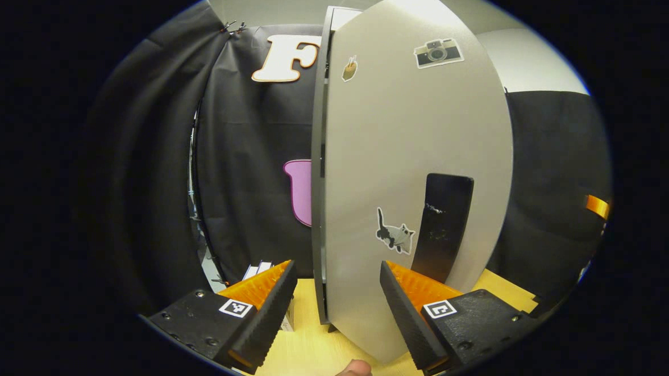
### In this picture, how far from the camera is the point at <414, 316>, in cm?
From the lens, the point at <414, 316> is about 6.1 cm away.

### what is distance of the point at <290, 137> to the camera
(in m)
The point at <290, 137> appears at a camera distance of 0.602 m.

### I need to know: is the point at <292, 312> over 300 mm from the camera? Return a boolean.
True

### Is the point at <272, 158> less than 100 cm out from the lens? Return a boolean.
True

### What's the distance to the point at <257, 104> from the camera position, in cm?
The z-distance from the camera to the point at <257, 104> is 54.2 cm.

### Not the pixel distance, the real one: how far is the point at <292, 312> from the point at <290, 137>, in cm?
The direct distance between the point at <292, 312> and the point at <290, 137> works out to 71.8 cm.

